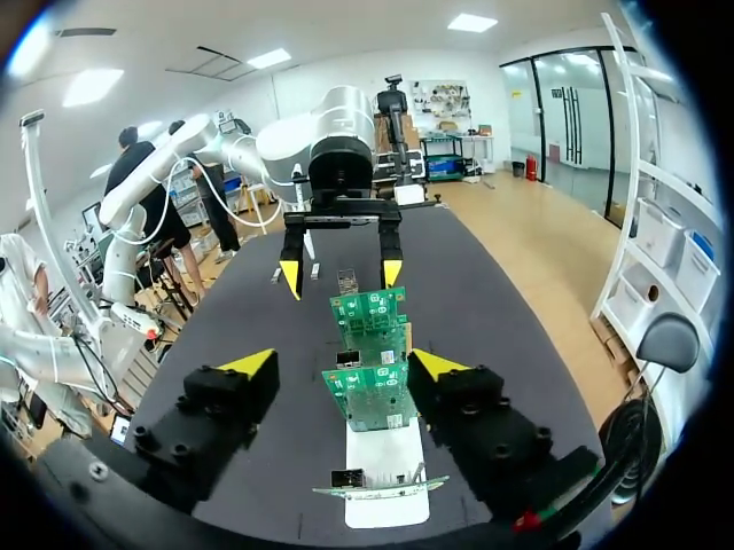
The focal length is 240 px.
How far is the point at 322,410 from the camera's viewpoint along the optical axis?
255 millimetres

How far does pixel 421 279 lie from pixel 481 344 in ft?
0.591

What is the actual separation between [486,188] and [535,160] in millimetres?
1357

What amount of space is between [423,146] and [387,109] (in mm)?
1850

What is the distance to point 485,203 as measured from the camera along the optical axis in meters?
2.483

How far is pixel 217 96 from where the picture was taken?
2970 millimetres

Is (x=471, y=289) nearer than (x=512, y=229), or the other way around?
(x=471, y=289)

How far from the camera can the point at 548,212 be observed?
6.735ft

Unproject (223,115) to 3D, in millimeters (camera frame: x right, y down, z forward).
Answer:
(-2289, -2708, 3215)

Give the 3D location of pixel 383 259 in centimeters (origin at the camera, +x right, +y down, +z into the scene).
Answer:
(3.3, -0.8, 25.1)

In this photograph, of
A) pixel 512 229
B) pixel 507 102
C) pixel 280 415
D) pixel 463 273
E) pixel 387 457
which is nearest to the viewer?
pixel 387 457

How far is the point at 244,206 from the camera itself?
3.499m

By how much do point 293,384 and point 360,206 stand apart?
24.7 centimetres

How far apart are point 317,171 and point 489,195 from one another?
3.180 meters

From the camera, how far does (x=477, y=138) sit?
3.335 meters

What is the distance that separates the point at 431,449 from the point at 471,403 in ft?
0.652

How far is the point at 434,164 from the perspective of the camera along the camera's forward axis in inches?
131.75

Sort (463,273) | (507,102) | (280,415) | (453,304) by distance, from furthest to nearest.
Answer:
(507,102), (463,273), (453,304), (280,415)

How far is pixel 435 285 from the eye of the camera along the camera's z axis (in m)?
0.416

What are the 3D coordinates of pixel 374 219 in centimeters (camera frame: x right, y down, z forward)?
(2.6, -5.6, 27.9)

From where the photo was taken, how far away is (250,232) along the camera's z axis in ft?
9.756

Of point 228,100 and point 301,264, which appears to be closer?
point 301,264

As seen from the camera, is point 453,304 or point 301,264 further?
point 453,304
